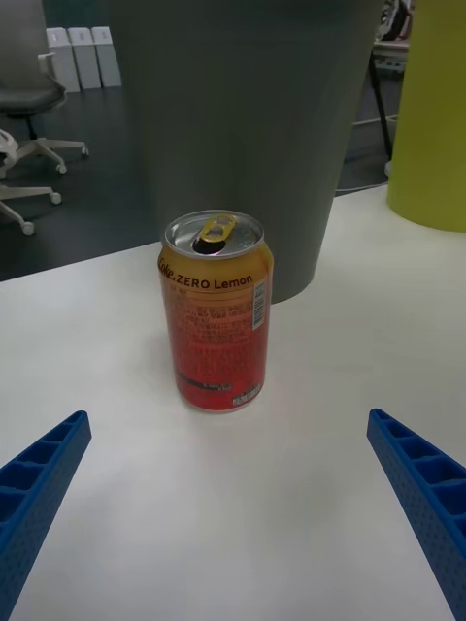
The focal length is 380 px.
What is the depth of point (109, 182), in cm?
254.8
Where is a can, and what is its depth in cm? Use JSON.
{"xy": [216, 283], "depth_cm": 19.6}
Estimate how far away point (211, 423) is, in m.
0.259
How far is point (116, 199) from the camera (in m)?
2.337
